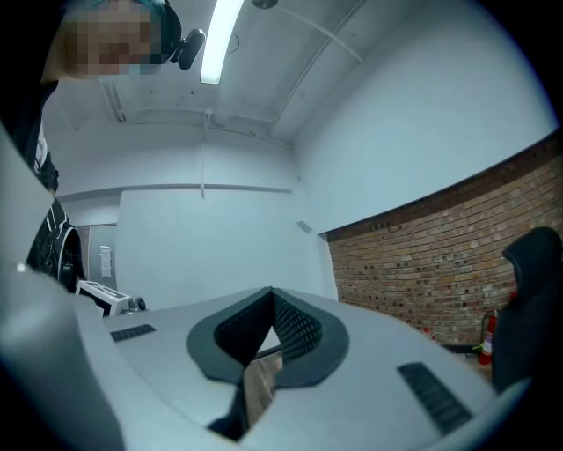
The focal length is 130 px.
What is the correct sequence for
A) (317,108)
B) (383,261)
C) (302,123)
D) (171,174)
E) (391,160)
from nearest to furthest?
1. (391,160)
2. (383,261)
3. (171,174)
4. (317,108)
5. (302,123)

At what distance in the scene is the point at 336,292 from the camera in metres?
1.577

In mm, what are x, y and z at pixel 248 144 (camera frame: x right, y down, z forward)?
(-400, -1198, 1694)

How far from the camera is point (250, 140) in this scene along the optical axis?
1718 mm

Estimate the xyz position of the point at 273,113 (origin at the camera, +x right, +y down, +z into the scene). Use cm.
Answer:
(-4.9, -164.9, 156.2)

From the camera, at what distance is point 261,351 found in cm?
116.2

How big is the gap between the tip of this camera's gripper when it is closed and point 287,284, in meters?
1.523

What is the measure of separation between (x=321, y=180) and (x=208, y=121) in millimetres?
1631

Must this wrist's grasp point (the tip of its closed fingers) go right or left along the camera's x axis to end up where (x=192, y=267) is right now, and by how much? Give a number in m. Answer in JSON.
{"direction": "left", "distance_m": 0.806}

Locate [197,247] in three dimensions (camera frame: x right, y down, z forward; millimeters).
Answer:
(-782, 188, 1200)

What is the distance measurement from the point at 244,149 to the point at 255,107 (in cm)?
63.0

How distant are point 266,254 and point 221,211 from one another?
0.690m

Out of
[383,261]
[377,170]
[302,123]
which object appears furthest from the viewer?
[302,123]

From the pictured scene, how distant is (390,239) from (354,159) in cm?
83.6

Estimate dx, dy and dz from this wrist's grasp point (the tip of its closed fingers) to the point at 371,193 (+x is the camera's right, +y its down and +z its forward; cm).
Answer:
(85.9, -36.4, 91.8)

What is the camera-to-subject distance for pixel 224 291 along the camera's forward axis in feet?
3.953

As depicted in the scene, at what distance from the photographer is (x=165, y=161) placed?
3.894 feet

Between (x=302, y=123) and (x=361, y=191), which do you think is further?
(x=302, y=123)

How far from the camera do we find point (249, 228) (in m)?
1.471

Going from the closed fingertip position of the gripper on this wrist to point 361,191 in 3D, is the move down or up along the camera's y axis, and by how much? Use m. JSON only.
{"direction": "up", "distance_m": 0.400}

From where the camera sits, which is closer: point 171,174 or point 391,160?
point 391,160

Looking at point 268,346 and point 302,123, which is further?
point 302,123

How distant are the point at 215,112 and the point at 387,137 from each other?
6.241 ft

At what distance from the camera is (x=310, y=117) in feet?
5.082

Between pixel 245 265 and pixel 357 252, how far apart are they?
4.019 feet

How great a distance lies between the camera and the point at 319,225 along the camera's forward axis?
5.406ft

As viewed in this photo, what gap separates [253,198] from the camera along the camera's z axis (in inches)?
62.30
